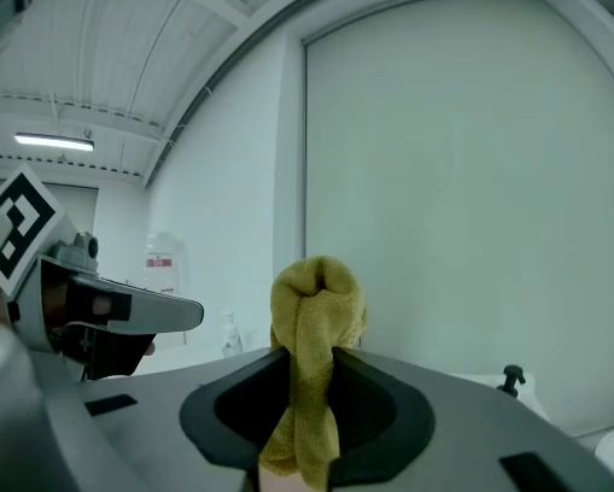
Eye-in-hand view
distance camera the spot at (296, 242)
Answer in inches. 28.8
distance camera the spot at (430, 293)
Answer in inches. 18.4
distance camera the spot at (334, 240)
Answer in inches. 26.5
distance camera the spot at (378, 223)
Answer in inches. 23.0
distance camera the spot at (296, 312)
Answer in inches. 3.7
